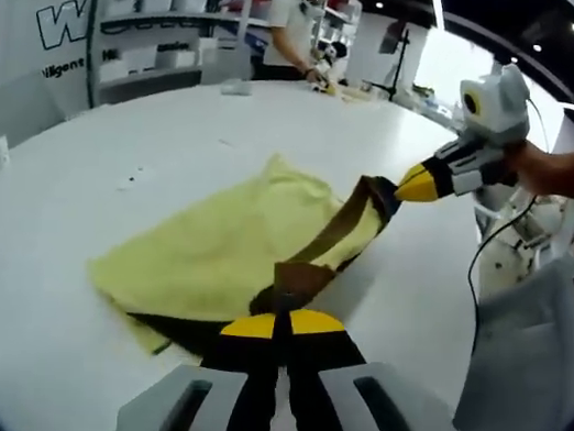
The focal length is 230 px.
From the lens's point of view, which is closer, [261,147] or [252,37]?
[261,147]

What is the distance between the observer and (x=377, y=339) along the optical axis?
222 millimetres

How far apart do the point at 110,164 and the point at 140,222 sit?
0.672 feet

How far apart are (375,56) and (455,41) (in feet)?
6.701

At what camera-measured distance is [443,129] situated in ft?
4.483

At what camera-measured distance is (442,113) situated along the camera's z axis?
2.565 m

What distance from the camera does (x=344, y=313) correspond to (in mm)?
243

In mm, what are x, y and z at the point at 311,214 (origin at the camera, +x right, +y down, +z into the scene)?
(36, -1, 338)

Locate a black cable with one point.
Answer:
(470, 280)

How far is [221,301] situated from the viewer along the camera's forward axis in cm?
21.5

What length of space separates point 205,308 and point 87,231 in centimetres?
21.6

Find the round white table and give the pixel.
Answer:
(63, 302)

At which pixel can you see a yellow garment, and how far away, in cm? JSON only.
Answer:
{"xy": [211, 249], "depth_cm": 26.0}

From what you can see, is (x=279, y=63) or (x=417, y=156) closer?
(x=417, y=156)

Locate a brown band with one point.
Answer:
(354,220)

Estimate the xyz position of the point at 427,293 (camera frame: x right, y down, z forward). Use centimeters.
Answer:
(19.8, 11.2, 27.6)

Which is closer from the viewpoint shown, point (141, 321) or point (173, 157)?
point (141, 321)

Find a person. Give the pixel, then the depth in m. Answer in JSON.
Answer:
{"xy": [288, 33], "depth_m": 1.133}

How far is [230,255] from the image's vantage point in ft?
0.852

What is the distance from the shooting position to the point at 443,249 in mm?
353

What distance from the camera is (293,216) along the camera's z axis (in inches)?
13.00

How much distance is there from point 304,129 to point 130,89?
2.169 meters
